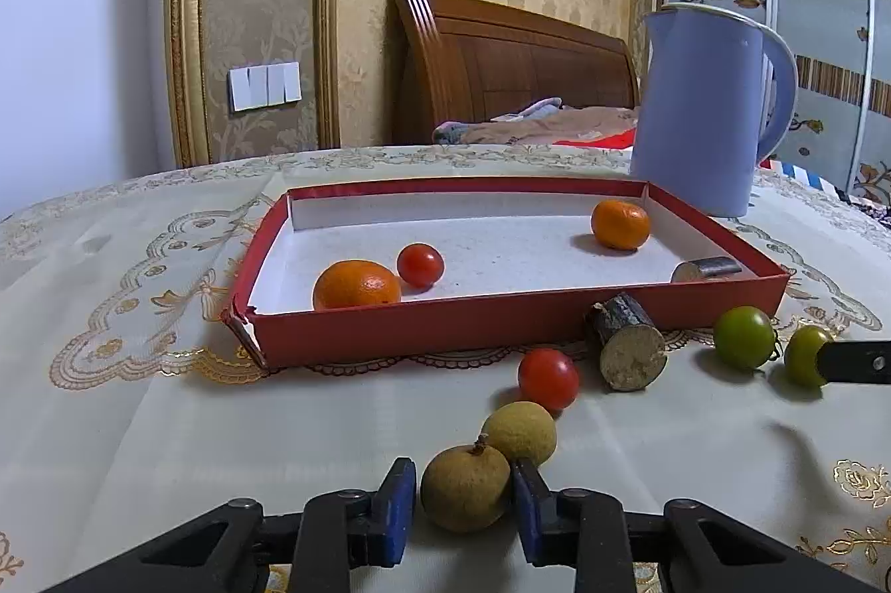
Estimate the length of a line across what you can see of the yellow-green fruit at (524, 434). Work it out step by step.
Actual size ≈ 2.6 cm
Edge pixels: (498, 408), (548, 457)
Apparent size = √((548 − 498)² + (457 − 408)²) = 70 px
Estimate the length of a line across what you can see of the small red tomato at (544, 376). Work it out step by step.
Actual size ≈ 2.6 cm
Edge pixels: (520, 364), (577, 392)
Apparent size = √((577 − 520)² + (392 − 364)²) = 64 px
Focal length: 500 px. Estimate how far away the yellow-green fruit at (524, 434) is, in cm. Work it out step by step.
Depth = focal length × actual size ÷ apparent size = 500 × 2.6 ÷ 70 = 18.6 cm
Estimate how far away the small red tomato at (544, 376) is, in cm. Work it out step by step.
Depth = focal length × actual size ÷ apparent size = 500 × 2.6 ÷ 64 = 20.3 cm
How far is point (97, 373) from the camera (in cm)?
21.5
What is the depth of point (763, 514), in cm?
15.9
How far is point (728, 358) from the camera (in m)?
0.238
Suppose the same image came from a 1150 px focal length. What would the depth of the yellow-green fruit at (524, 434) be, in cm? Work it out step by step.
Depth = focal length × actual size ÷ apparent size = 1150 × 2.6 ÷ 70 = 42.7 cm
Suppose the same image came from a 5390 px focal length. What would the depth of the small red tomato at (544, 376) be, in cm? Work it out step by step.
Depth = focal length × actual size ÷ apparent size = 5390 × 2.6 ÷ 64 = 219.0 cm
